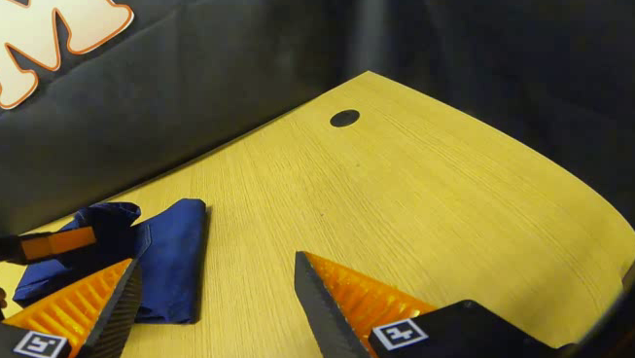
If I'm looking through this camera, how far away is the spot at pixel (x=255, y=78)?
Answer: Maybe 598 millimeters.
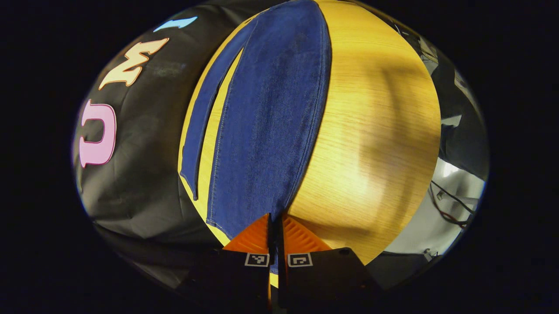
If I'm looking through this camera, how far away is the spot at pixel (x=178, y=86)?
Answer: Maybe 386 millimeters.
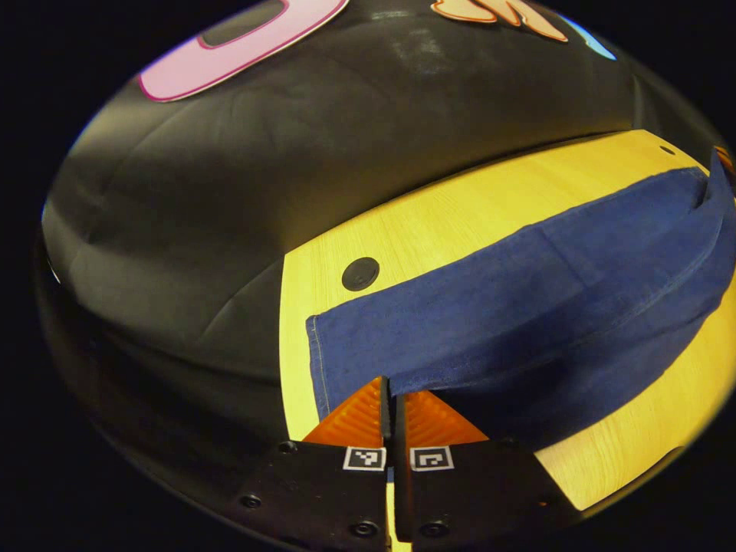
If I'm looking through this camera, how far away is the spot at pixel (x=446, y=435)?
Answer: Maybe 68 millimeters.
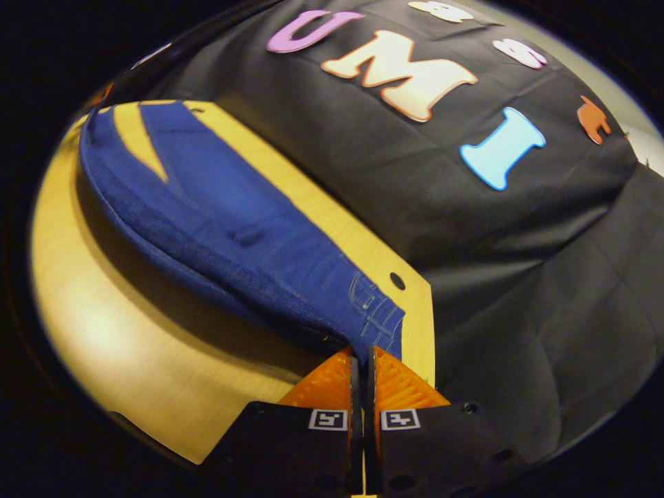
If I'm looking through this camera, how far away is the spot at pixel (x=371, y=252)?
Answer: Maybe 541 millimeters.
